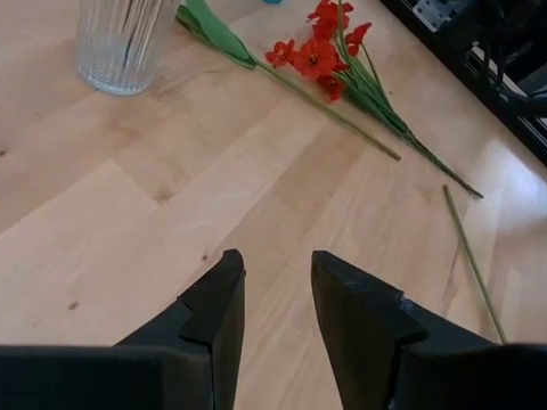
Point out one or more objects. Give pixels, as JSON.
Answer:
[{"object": "clear vase", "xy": [121, 41]}]

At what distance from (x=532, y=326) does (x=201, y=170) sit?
14.89 inches

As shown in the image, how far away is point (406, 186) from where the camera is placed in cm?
40.0

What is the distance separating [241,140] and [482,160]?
374 millimetres

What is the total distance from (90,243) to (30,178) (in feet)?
0.173

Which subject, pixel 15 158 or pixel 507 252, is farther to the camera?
pixel 507 252

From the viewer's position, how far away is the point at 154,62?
267 millimetres

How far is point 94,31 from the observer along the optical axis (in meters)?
0.225

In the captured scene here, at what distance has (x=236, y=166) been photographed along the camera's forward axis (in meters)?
0.292

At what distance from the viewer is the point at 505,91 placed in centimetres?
60.8

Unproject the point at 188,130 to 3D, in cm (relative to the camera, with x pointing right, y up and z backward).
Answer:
(-6.7, 5.8, -28.4)

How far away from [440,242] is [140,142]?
0.304 metres

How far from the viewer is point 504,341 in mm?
363

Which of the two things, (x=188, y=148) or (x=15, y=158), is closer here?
(x=15, y=158)

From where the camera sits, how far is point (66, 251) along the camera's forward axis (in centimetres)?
20.0

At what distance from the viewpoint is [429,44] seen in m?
0.600

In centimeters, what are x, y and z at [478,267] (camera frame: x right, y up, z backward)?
(21.1, -6.5, -39.9)

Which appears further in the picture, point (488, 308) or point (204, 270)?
point (488, 308)
